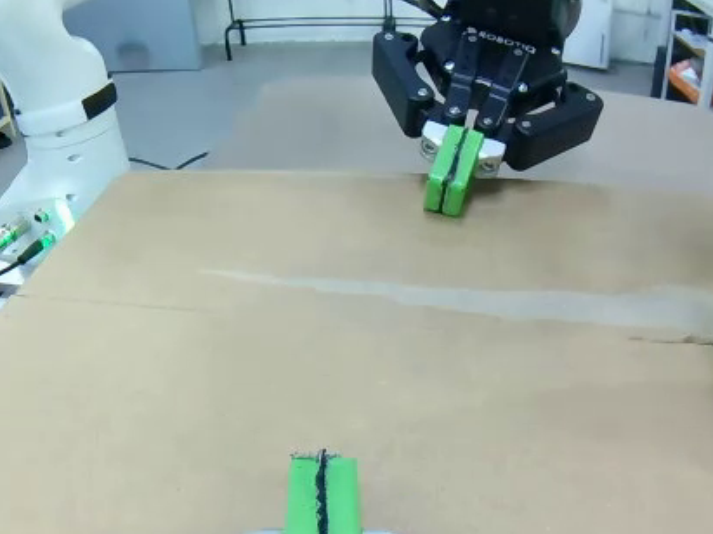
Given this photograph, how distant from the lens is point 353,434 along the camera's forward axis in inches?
7.38

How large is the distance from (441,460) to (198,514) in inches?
2.76

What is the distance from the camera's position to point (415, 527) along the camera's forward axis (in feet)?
0.495

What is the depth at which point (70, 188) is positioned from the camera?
65.4cm

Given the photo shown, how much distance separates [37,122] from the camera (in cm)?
60.9

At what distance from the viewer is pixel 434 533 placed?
0.494ft

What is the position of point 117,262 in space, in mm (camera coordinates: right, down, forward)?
(-109, -3, 276)

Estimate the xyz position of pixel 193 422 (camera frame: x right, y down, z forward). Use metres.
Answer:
(-0.053, 0.050, 0.197)

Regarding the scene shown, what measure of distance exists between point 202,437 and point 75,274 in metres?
0.120

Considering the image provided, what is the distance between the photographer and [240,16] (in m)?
3.976

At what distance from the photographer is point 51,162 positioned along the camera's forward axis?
640 millimetres

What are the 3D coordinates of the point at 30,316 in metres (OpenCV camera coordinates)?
(-0.134, 0.019, 0.236)

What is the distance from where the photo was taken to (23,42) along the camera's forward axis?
1.736 feet

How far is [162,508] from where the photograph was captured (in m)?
0.158
